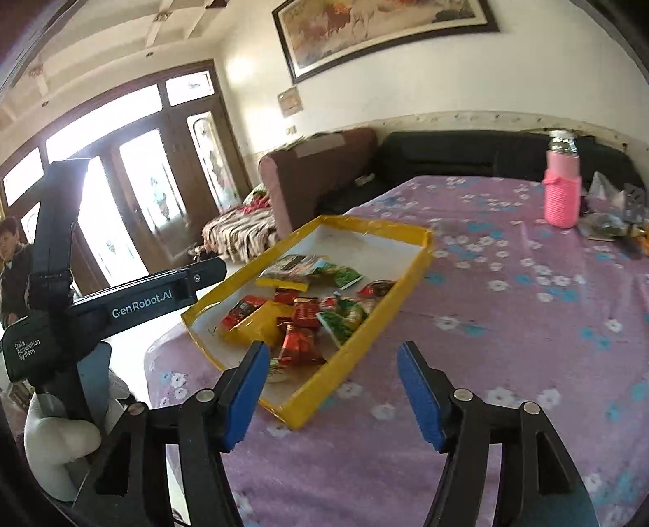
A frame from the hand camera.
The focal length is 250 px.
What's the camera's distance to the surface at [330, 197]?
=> 62.8 inches.
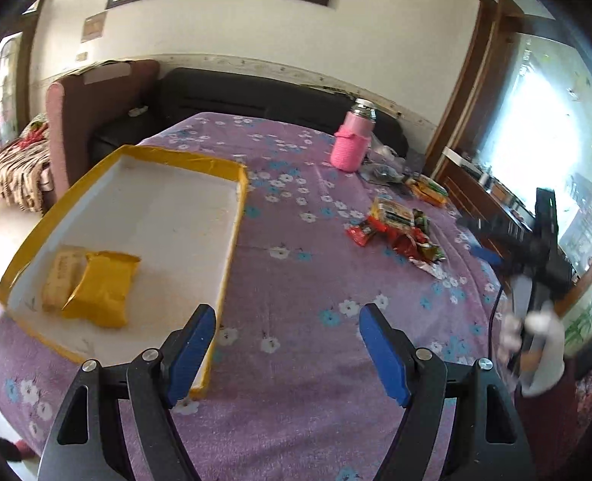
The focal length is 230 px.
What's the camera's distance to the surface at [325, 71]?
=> 54.8 inches.
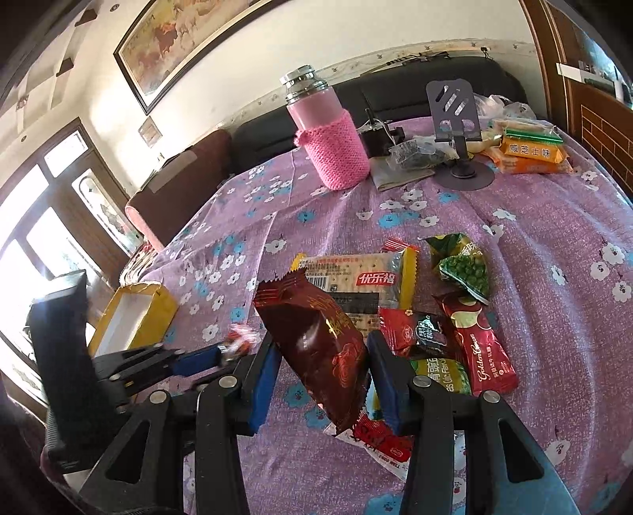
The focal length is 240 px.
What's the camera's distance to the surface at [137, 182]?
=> 91.4 inches.
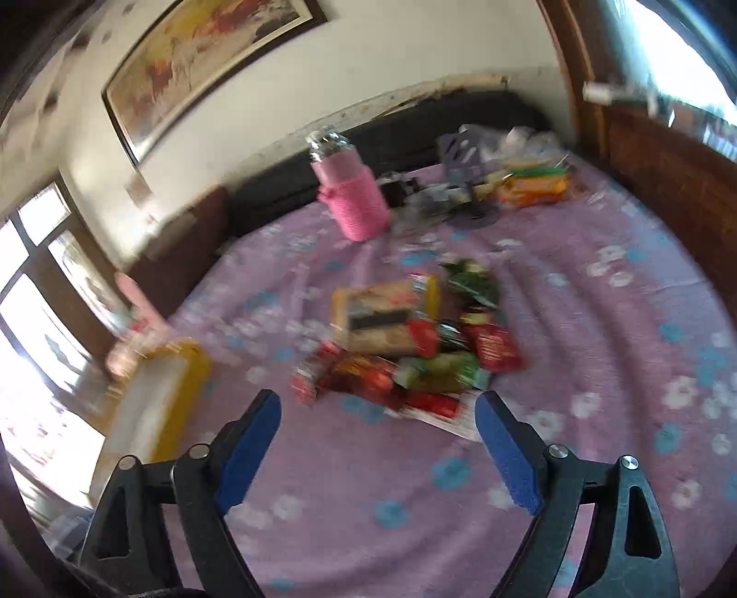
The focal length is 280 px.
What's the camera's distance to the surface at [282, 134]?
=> 56.0 inches.
